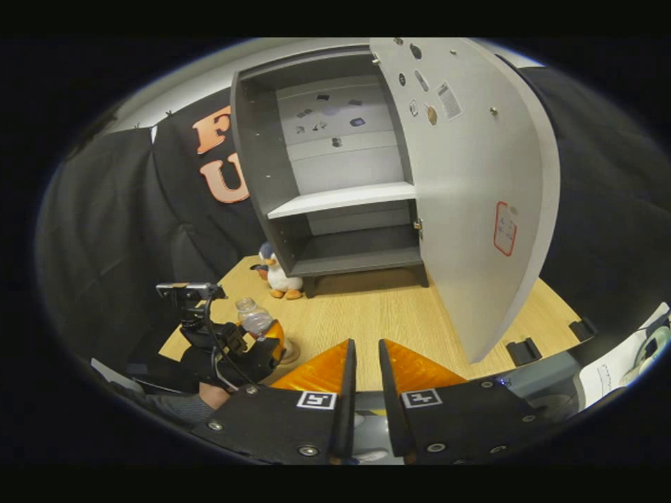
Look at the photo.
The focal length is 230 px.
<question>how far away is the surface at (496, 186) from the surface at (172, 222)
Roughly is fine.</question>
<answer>~1.19 m</answer>
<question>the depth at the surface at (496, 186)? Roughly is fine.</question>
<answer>~0.13 m</answer>
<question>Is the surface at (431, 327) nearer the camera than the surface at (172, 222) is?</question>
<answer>Yes</answer>
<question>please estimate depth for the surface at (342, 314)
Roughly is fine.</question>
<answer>~0.61 m</answer>
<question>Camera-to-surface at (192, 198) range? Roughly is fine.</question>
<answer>~0.87 m</answer>
